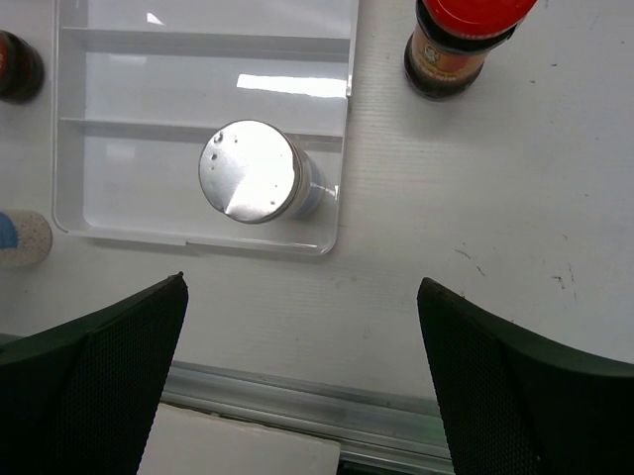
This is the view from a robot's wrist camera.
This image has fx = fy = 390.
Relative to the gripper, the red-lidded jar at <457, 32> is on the right.
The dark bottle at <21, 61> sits 40.1 cm from the gripper's fingertips.
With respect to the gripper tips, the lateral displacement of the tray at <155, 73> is 15.3 cm left.
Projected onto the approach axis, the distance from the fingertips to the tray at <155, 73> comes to 28.0 cm.
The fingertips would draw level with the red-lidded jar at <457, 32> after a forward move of 15.4 cm.
